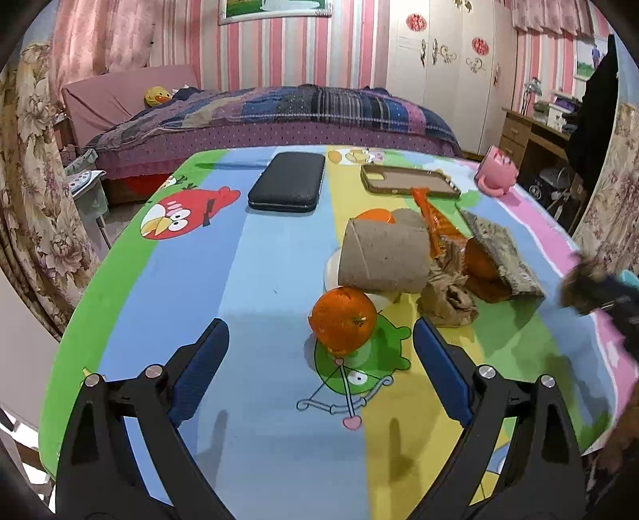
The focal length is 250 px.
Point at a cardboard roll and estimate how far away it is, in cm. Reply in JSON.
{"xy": [383, 256], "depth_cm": 14.3}
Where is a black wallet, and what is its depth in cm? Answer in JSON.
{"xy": [288, 186], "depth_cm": 28.8}
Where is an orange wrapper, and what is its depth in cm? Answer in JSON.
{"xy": [435, 224], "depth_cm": 22.1}
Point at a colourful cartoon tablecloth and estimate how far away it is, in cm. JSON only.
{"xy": [256, 280], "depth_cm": 19.3}
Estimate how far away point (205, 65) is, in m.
2.148
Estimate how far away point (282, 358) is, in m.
0.145
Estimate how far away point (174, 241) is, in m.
0.227
